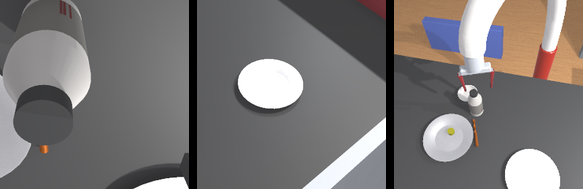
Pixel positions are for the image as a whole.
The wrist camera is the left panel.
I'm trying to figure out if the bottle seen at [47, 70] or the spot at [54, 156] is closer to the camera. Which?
the bottle seen at [47, 70]
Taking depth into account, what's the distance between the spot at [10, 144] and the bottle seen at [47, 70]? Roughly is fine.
19 cm
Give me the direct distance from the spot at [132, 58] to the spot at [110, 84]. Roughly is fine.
4 cm
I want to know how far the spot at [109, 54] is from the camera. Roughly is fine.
27 cm
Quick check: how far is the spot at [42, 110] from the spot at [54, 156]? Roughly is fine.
23 cm
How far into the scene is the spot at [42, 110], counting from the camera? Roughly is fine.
13 cm
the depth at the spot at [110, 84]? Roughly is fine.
29 cm
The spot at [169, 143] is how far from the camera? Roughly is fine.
35 cm
